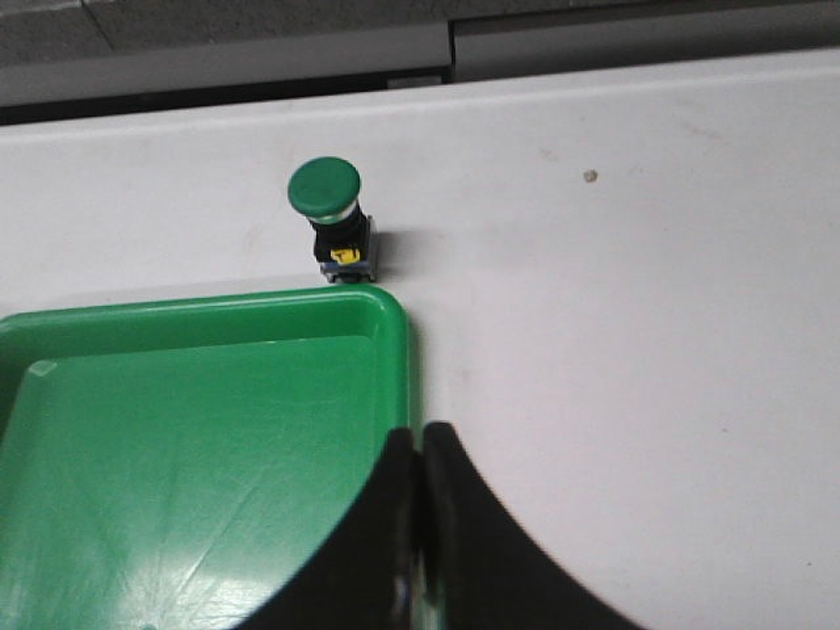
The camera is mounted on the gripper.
> Tell the distance of the fingers tips to the green tray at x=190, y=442.
around 0.270 m
